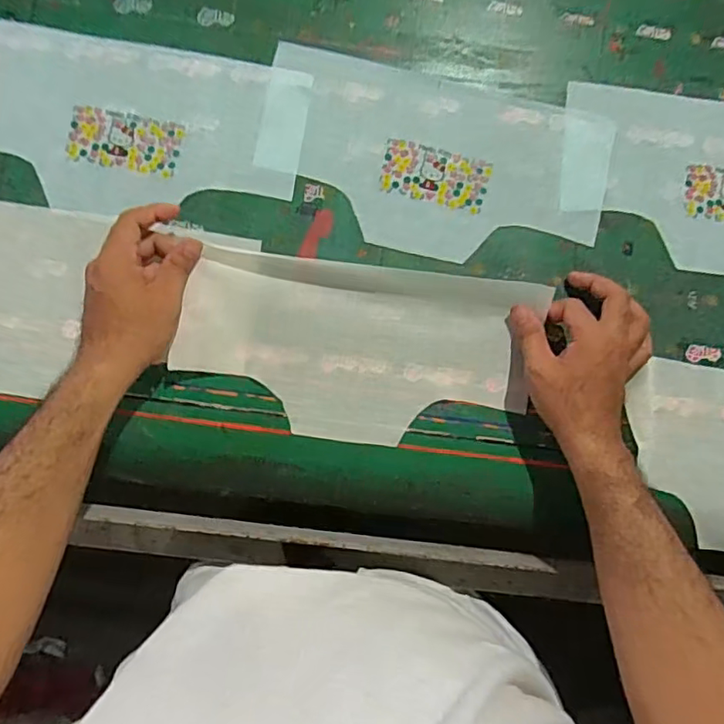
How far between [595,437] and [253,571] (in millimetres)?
282

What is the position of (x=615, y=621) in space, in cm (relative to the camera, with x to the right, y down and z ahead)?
(17.9, 18.3, 39.7)

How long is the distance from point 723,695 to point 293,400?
0.361 metres

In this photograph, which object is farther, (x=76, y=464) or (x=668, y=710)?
(x=76, y=464)

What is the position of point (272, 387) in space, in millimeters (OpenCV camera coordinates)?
(-80, 23, 505)

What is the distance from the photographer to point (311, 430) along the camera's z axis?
0.507m

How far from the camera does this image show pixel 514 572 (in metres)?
0.479

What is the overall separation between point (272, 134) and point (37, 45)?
22.7 centimetres

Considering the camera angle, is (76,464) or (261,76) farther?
(261,76)

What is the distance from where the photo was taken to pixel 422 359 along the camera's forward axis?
1.692 feet

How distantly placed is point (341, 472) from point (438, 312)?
170mm

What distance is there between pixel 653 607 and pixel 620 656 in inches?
1.85

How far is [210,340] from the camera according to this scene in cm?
49.5

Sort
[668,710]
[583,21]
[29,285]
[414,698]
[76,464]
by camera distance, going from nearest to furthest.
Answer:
1. [414,698]
2. [668,710]
3. [76,464]
4. [29,285]
5. [583,21]

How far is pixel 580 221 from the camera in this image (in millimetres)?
535

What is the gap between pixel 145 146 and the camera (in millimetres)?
517

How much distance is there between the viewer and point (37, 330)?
50.0 centimetres

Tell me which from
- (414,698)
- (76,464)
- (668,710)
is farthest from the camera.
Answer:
(76,464)

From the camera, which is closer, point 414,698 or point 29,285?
point 414,698

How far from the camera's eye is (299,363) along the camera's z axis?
508 millimetres

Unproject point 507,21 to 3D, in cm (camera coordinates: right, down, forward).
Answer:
(14.3, -33.3, 55.2)

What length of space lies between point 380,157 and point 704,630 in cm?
44.4

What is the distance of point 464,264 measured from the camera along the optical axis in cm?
52.1
